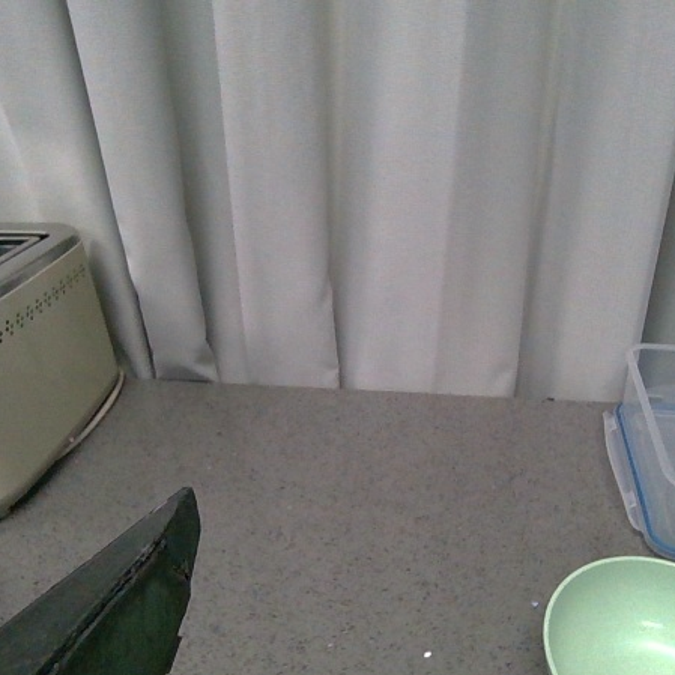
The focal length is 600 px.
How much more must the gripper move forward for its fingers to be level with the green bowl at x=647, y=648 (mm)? 163 mm.
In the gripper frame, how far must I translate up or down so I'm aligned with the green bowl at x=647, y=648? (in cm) 27.5 cm down.
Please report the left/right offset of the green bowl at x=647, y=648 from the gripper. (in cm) 15.9 cm right.
